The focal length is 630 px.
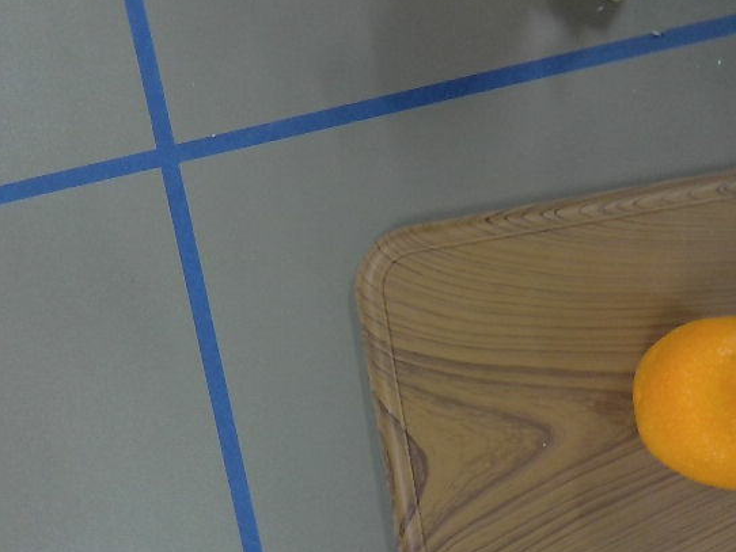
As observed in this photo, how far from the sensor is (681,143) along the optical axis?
13.01 inches

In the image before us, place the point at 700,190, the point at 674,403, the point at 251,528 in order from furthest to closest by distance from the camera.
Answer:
the point at 251,528 > the point at 700,190 > the point at 674,403

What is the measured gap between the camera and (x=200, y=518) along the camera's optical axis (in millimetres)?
341

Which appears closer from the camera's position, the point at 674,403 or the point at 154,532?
the point at 674,403

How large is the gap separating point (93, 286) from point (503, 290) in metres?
0.219

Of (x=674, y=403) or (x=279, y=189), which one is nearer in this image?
(x=674, y=403)

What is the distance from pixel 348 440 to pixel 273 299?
0.085 metres

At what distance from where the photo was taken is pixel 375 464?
0.335m

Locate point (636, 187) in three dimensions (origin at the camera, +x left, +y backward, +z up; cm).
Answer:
(-13.8, -32.3, 4.5)

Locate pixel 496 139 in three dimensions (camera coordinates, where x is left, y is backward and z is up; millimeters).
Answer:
(-68, -334, 73)

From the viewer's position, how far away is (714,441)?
26.0cm

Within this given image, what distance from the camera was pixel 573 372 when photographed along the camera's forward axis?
0.318m

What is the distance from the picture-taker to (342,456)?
33.7cm

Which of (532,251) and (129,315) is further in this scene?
(129,315)

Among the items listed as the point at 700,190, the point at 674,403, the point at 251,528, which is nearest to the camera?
the point at 674,403

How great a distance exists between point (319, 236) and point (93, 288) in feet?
0.416

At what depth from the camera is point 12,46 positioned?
0.343 metres

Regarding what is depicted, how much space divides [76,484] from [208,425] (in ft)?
0.264

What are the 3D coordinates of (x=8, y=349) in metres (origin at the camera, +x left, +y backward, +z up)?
(0.197, -0.345, -0.040)

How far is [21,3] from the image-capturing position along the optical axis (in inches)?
13.51

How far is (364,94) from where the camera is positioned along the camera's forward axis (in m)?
0.336

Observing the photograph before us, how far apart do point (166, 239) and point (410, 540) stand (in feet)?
0.670

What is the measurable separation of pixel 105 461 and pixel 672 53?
374 mm
